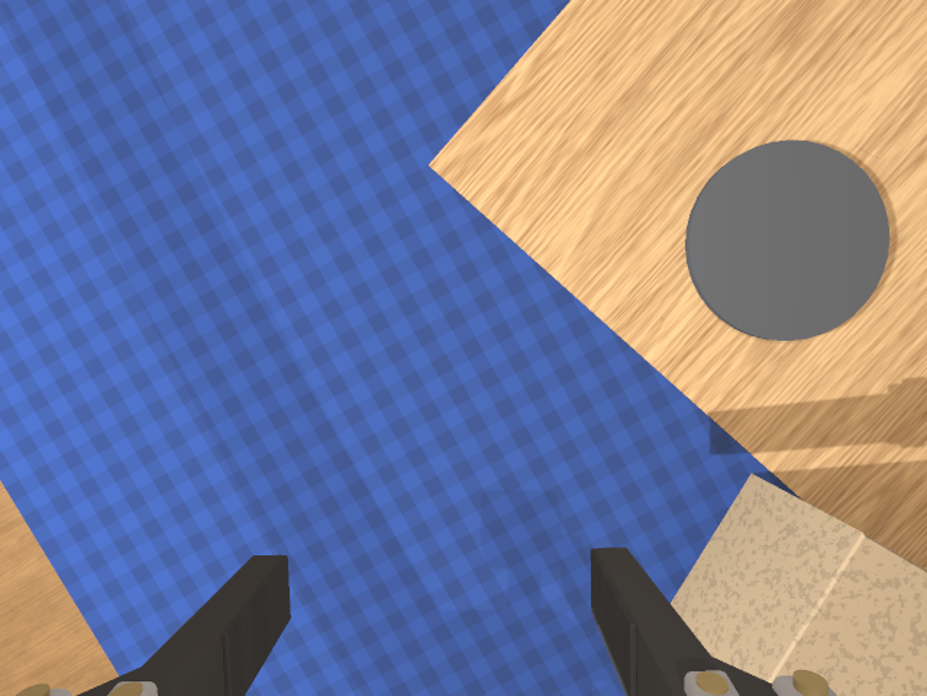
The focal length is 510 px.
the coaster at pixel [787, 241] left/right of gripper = right
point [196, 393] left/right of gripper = left
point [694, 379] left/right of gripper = right
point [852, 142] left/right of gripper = right
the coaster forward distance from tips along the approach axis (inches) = 4.1
